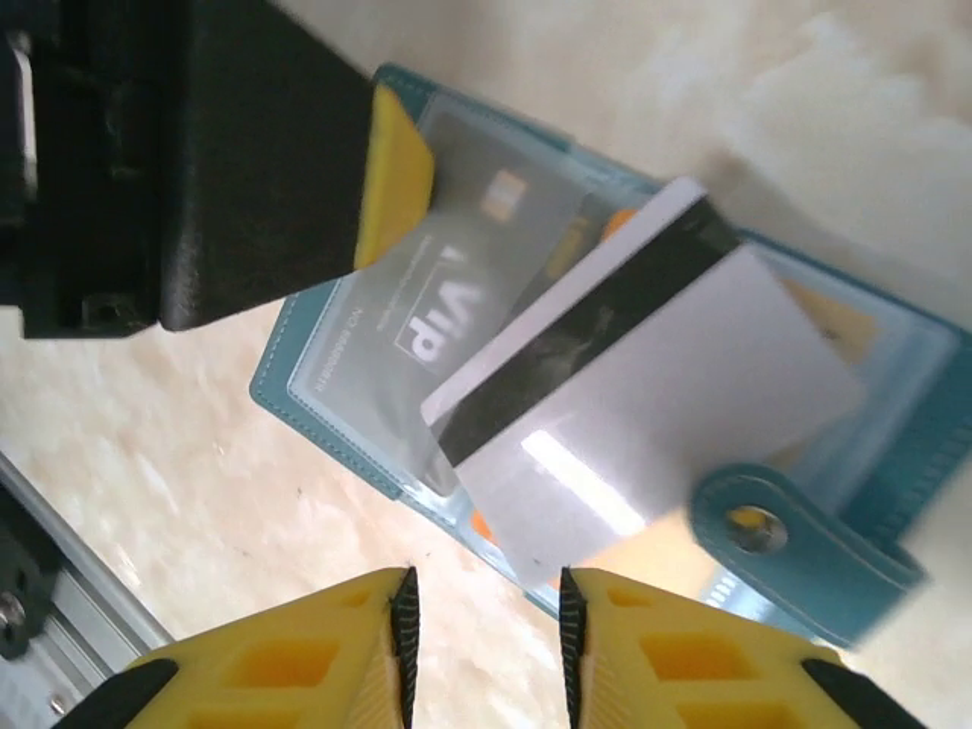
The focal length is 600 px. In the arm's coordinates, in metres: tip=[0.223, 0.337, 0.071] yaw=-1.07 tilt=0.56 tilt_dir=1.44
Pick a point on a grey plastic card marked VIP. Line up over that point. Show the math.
Grey plastic card marked VIP: at (410, 318)
Going straight down, the gripper lands at: (585, 500)
Offset right in the image ≈ -0.054 m
Offset up in the image ≈ 0.040 m
Image right, in the arm's axes = (cos(yaw), sin(yaw)) = (cos(-1.07), sin(-1.07)) = (0.480, -0.877)
Image up, in the arm's axes = (-sin(yaw), cos(yaw)) = (0.877, 0.480)
Move = offset right × image right + offset up × image up = -0.054 × (0.480, -0.877) + 0.040 × (0.877, 0.480) = (0.009, 0.067) m
Goal = tip + move = (0.223, 0.337) + (0.009, 0.067) = (0.232, 0.404) m
Distance to move = √(0.009² + 0.067²) = 0.068 m
Already lined up (within 0.02 m)? 0.068 ≥ 0.02, so no
